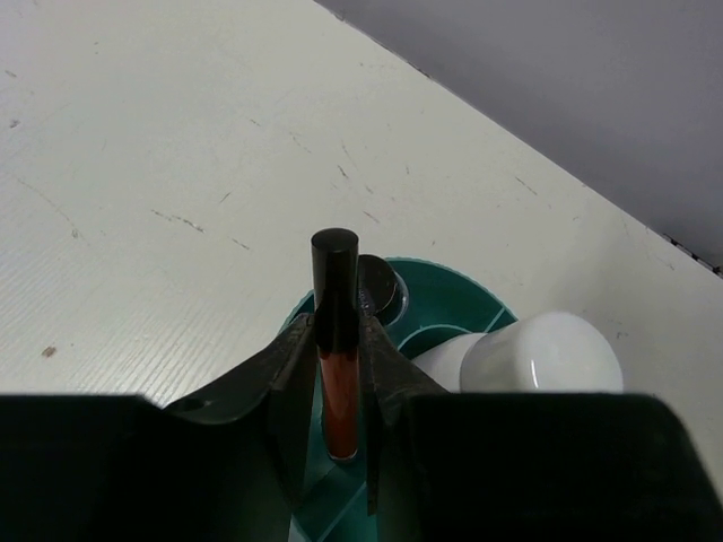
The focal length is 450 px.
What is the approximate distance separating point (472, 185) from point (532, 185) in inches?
2.80

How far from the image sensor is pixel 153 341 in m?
0.261

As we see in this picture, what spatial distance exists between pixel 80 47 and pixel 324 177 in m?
0.204

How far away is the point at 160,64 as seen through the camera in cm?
34.3

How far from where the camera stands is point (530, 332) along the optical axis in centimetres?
12.1

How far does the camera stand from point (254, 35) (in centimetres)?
38.9

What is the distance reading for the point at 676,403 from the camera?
374mm

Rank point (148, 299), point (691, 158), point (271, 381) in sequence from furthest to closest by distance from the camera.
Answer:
point (691, 158) → point (148, 299) → point (271, 381)

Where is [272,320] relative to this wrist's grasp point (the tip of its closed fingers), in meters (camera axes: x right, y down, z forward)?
(-0.047, 0.013, 0.141)

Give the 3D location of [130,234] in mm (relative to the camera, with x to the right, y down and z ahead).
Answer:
(-143, -26, 282)

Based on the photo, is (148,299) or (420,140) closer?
(148,299)

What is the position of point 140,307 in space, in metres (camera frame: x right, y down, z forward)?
(-0.128, 0.020, 0.267)

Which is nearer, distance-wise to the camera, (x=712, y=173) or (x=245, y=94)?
(x=245, y=94)

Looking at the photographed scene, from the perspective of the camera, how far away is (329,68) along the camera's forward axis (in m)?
0.402

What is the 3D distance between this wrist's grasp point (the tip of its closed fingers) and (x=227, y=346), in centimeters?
14.7

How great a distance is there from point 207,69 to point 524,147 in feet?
1.011

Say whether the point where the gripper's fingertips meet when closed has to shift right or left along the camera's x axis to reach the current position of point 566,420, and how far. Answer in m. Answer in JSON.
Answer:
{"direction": "right", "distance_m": 0.021}

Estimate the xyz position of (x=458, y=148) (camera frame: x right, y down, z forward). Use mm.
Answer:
(98, -119, 414)

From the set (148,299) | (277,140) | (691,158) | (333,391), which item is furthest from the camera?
(691,158)

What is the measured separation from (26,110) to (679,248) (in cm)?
62.6

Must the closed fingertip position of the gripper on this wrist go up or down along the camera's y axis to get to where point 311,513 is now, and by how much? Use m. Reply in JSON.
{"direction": "down", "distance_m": 0.078}

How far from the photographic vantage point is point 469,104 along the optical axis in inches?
19.05

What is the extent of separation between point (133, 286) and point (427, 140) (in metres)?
0.276

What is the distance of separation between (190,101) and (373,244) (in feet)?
0.587

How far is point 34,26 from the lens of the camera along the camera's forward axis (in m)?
0.321

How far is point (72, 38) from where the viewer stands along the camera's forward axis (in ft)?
1.073

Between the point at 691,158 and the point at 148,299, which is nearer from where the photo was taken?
the point at 148,299
